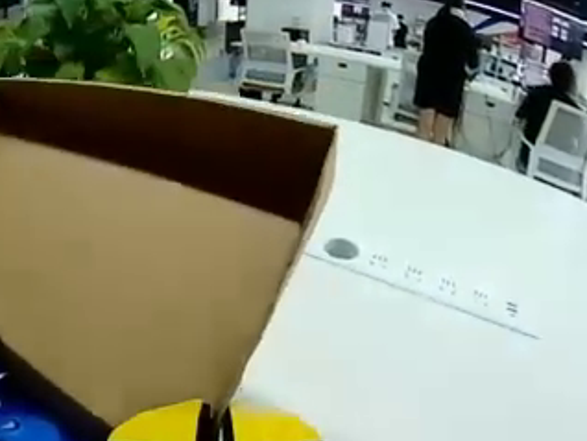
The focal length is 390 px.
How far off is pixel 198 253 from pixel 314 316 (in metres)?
0.179

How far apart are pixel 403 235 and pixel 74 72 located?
48.2 cm

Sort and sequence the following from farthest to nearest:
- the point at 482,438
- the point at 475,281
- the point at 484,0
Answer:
the point at 484,0
the point at 475,281
the point at 482,438

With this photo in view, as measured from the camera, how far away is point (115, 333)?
0.157 meters

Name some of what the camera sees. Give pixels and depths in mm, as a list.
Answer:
- potted green plant (100, 37): 470 mm
- table (506, 425): 248 mm
- socket strip (414, 281): 401 mm

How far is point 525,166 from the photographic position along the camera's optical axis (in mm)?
2198

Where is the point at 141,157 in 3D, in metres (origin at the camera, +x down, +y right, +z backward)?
(-0.039, -0.092, -0.223)

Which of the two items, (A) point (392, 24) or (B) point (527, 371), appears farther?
(A) point (392, 24)

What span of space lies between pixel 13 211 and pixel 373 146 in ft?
2.300

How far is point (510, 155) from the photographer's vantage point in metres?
2.453

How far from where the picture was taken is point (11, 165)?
0.737ft

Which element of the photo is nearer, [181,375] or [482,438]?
[181,375]

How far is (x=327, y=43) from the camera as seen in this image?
5.003 metres

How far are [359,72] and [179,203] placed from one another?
296.1 centimetres

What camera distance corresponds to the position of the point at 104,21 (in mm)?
462

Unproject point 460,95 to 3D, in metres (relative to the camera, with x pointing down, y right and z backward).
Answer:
(-0.849, 1.184, -2.421)

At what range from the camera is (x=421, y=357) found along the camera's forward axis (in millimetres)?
308

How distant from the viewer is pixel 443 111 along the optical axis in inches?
98.29
